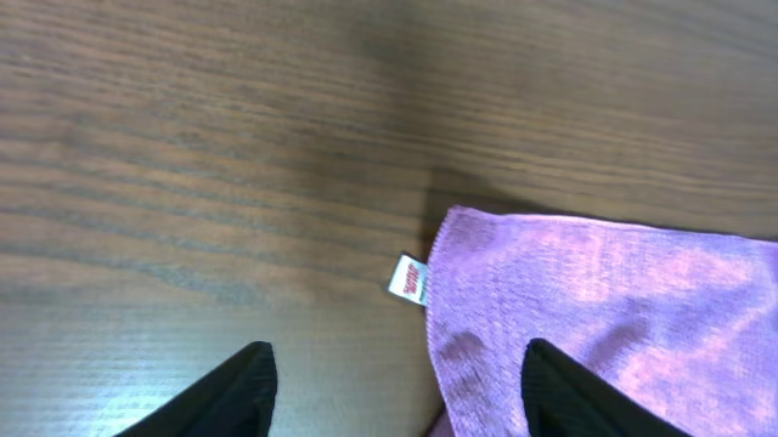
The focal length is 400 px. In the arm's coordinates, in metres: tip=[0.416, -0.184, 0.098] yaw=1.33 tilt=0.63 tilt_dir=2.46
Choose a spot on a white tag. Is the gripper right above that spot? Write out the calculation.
White tag: pixel (409, 278)
Spot straight below the gripper: (327, 309)
Error right in the image ≈ 0.042 m
Error up in the image ≈ 0.015 m
Image right, in the arm's axes = (cos(yaw), sin(yaw)) = (cos(1.33), sin(1.33)) = (0.238, 0.971)
Image up, in the arm's axes = (-sin(yaw), cos(yaw)) = (-0.971, 0.238)
Move = error right * image right + error up * image up = 0.042 * (0.238, 0.971) + 0.015 * (-0.971, 0.238) = (-0.005, 0.044) m
Target = tip + move = (0.416, -0.184) + (-0.005, 0.044) = (0.411, -0.140) m
Length of the move = sqrt((-0.005)^2 + 0.044^2) = 0.044 m
Lined up (within 0.02 m)? 0.044 >= 0.02, so no
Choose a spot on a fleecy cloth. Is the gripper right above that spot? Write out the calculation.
Fleecy cloth: pixel (649, 299)
Spot straight below the gripper: (327, 309)
Error right in the image ≈ 0.204 m
Error up in the image ≈ 0.001 m
Image right, in the arm's axes = (cos(yaw), sin(yaw)) = (cos(1.33), sin(1.33)) = (0.238, 0.971)
Image up, in the arm's axes = (-sin(yaw), cos(yaw)) = (-0.971, 0.238)
Move = error right * image right + error up * image up = 0.204 * (0.238, 0.971) + 0.001 * (-0.971, 0.238) = (0.048, 0.198) m
Target = tip + move = (0.416, -0.184) + (0.048, 0.198) = (0.464, 0.014) m
Length of the move = sqrt(0.048^2 + 0.198^2) = 0.204 m
Lined up (within 0.02 m)? 0.204 >= 0.02, so no
